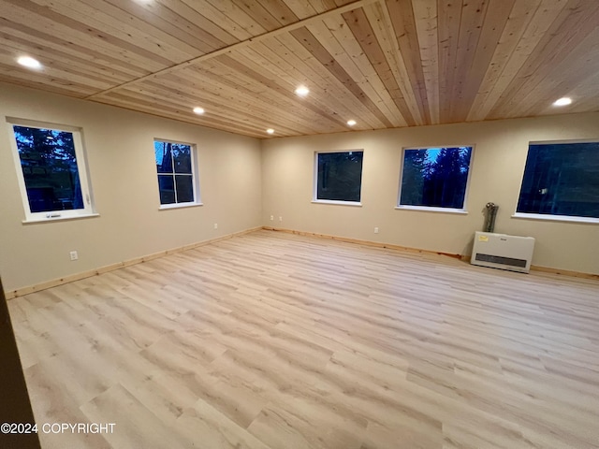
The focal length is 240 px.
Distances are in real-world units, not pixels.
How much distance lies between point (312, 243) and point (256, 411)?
380 cm

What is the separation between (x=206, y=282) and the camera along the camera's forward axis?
3.14 meters

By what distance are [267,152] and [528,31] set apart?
16.6 feet

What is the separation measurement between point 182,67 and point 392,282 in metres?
3.40

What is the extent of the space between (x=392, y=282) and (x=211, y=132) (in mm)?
4313

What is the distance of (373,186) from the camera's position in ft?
16.1

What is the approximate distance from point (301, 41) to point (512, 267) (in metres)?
4.38

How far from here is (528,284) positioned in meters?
3.25

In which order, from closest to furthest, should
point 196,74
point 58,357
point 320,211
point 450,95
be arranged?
point 58,357 → point 196,74 → point 450,95 → point 320,211

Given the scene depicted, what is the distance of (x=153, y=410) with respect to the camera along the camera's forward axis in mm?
1438

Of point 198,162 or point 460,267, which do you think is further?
point 198,162

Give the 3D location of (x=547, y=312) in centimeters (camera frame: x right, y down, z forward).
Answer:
(270, 96, 257)

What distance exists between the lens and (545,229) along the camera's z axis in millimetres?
3691

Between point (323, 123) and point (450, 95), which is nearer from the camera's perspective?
point (450, 95)

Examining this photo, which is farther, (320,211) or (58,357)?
(320,211)

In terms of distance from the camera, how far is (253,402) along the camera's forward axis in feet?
4.91

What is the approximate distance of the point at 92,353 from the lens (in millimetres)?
1885

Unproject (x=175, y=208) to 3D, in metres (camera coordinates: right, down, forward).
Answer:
(-2.26, -0.30, 4.32)

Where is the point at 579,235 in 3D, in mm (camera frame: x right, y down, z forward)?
(4154, 160, 3506)

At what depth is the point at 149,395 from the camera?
1.53 metres

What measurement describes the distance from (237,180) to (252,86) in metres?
3.15

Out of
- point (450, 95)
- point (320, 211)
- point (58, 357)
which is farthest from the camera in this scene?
point (320, 211)

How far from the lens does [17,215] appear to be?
8.86 ft
